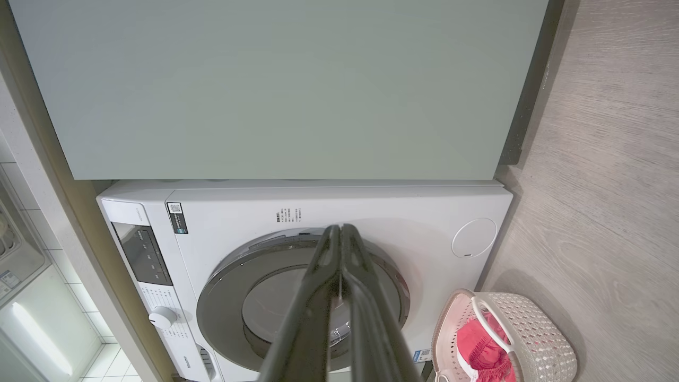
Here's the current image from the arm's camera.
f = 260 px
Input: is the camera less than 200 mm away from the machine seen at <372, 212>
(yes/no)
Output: No.
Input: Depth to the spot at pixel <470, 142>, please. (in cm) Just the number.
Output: 51.5
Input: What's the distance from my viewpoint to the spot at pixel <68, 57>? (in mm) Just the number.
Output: 359
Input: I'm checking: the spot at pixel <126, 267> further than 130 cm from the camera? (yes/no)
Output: No.
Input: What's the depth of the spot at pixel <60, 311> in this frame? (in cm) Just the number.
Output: 76.3
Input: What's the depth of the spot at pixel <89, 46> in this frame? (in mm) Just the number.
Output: 357
